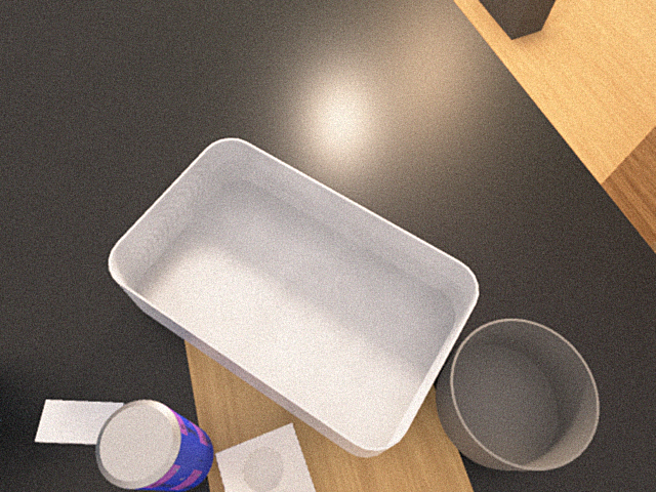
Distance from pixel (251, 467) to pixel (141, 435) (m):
0.123
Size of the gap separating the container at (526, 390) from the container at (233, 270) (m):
0.005
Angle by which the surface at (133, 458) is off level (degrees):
0
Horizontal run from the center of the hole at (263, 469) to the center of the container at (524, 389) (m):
0.216
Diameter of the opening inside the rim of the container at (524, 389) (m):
0.115
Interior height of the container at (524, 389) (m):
0.064
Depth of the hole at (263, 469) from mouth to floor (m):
0.004
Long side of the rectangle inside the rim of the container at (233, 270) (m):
0.288
